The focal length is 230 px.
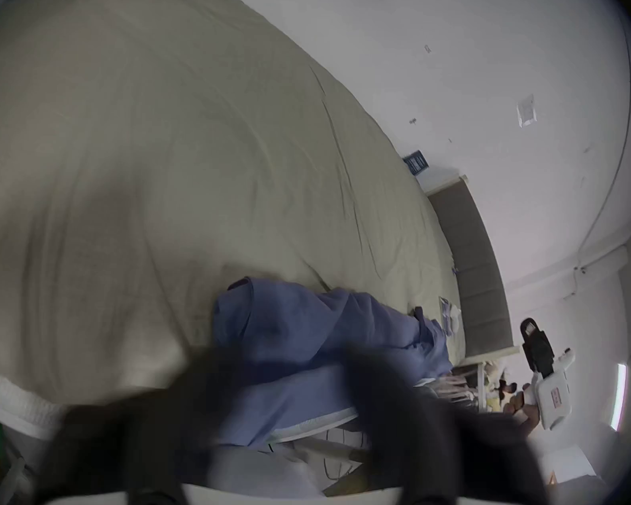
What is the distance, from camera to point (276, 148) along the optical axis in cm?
26.6

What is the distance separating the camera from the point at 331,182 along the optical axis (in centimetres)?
35.1

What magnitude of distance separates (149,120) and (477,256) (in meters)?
1.456

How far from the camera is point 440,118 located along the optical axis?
3.352 feet

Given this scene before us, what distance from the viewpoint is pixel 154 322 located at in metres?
0.112

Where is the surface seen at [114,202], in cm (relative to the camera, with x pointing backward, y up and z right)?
(-10.8, 3.3, -13.3)

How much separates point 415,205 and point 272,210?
84.6 centimetres

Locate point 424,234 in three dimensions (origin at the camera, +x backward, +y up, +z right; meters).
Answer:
(-0.853, 0.068, 0.441)

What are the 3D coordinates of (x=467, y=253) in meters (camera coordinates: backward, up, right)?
(-1.151, -0.010, 0.899)

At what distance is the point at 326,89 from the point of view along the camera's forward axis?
558 mm

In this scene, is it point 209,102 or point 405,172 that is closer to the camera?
point 209,102

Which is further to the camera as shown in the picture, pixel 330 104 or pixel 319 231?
pixel 330 104

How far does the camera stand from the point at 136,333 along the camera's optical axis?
101 millimetres

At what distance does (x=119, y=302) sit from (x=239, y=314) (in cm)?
7.7

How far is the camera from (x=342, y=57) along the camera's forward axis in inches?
30.42

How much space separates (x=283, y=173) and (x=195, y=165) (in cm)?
11.5

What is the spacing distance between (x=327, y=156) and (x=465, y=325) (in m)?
1.149

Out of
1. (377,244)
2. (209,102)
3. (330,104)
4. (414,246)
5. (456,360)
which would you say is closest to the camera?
(209,102)

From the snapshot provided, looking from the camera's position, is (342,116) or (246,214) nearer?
(246,214)

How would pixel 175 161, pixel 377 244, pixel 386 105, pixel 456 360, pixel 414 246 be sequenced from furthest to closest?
1. pixel 386 105
2. pixel 456 360
3. pixel 414 246
4. pixel 377 244
5. pixel 175 161

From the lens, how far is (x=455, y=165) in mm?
1316

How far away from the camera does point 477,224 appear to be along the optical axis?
45.72 inches

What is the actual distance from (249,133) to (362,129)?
0.556m
